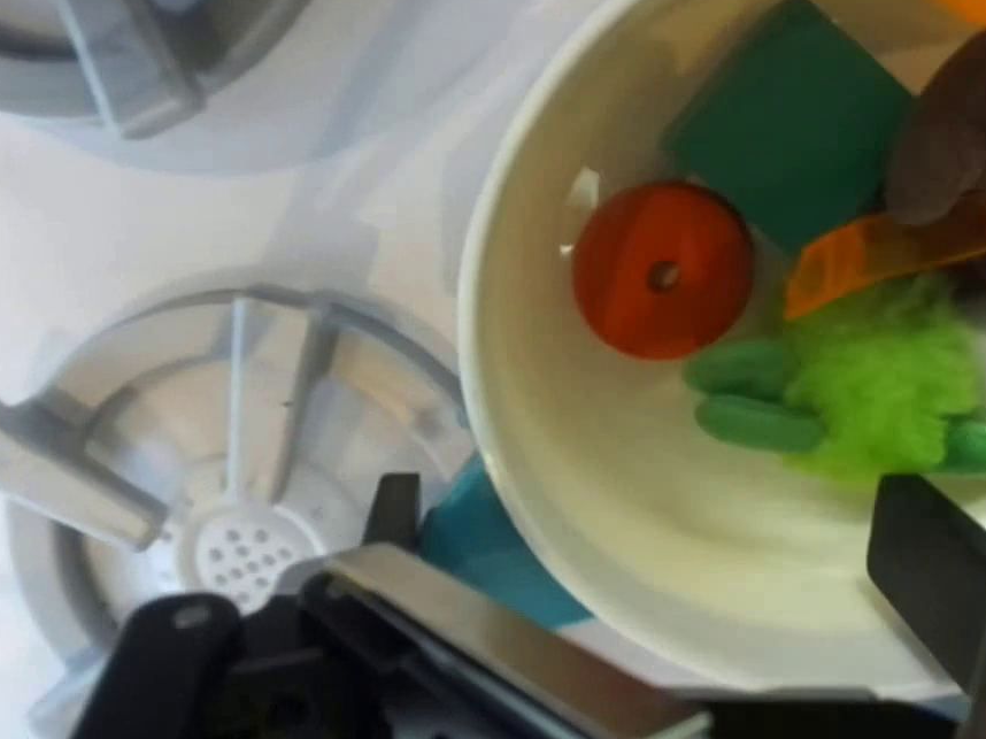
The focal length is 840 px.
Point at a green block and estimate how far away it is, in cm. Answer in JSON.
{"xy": [793, 122], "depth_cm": 14.9}
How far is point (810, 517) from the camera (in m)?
0.179
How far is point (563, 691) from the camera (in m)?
0.082
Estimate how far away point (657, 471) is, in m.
0.178
